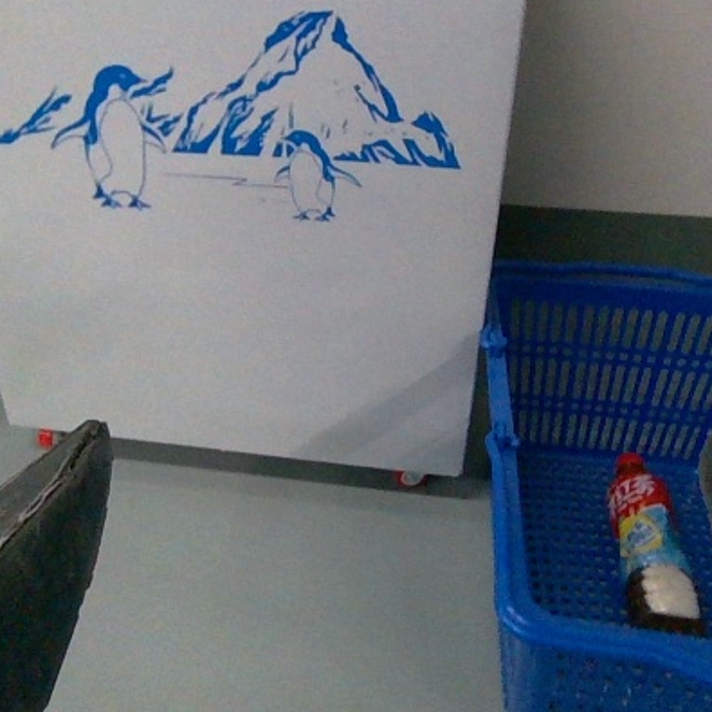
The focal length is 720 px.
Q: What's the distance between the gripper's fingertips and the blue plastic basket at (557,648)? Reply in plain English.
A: approx 43.2 cm
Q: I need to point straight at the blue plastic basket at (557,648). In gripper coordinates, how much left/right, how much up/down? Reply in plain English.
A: Go 13.0 cm right and 35.8 cm down.
